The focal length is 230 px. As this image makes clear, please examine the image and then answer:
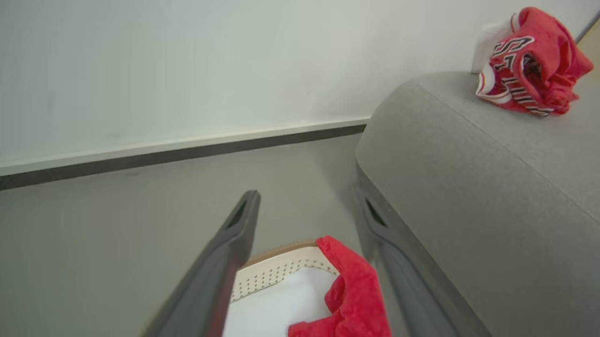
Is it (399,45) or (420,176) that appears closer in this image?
(420,176)

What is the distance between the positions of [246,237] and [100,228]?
0.552 meters

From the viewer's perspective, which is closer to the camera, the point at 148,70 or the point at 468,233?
the point at 468,233

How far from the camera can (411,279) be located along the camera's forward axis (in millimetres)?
64

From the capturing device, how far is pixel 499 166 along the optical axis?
1.051 feet

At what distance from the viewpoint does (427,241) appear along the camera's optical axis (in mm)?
429

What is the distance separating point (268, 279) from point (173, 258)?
212 millimetres

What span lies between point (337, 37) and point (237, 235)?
0.606 m

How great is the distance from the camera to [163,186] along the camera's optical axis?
1.818 feet

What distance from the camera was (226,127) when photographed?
604 mm

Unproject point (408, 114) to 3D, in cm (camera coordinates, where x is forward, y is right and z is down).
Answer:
(42.8, 20.4, -12.1)

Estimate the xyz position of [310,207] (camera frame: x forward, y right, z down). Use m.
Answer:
(0.593, 0.024, 0.075)

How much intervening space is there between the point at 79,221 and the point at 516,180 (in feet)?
2.575

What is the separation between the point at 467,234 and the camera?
35.6 cm

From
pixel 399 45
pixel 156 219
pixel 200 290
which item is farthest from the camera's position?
pixel 399 45

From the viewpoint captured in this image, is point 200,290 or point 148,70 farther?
point 148,70

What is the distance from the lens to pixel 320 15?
496 mm

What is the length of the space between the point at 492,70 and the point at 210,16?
0.502 m

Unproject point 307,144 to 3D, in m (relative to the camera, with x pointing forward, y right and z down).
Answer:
(0.763, 0.023, -0.114)

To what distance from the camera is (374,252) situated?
8.2 centimetres

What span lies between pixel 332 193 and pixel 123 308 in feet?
1.664

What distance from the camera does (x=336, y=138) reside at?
0.815 m

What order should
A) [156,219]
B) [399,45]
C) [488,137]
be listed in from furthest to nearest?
[399,45] → [156,219] → [488,137]
